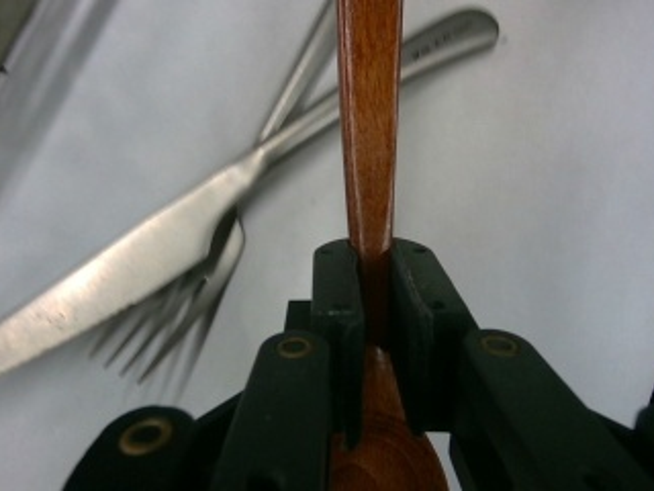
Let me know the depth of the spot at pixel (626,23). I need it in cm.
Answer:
17.6 cm
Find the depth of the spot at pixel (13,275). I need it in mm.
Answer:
151 mm
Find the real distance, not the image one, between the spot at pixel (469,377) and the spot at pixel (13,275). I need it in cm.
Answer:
15.4 cm
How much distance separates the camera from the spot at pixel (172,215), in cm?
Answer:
14.3 cm
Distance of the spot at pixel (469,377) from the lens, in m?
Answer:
0.068 m
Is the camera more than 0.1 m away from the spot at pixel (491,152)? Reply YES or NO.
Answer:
YES
